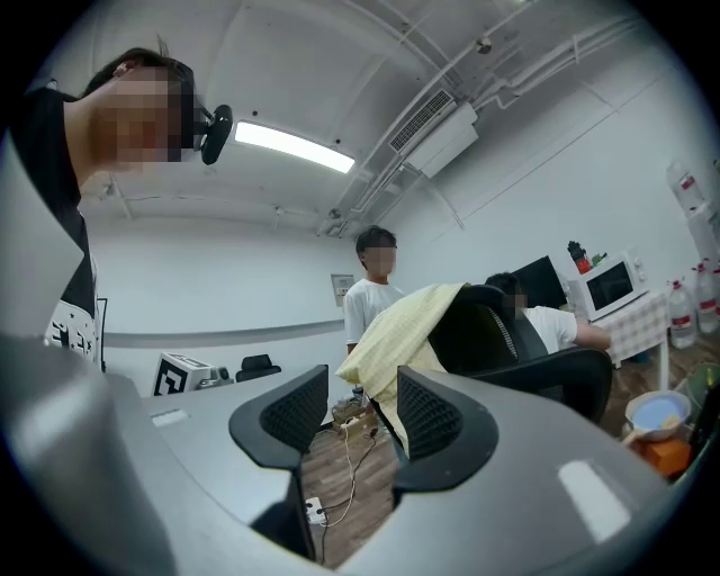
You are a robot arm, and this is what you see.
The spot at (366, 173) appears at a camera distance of 2.23 m.
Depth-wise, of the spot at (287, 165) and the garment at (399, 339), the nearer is the garment at (399, 339).
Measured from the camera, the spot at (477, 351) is 0.26 m away.
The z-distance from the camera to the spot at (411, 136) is 1.54 m.
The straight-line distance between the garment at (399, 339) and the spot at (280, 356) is 2.31 m.
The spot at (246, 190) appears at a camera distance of 2.06 m.
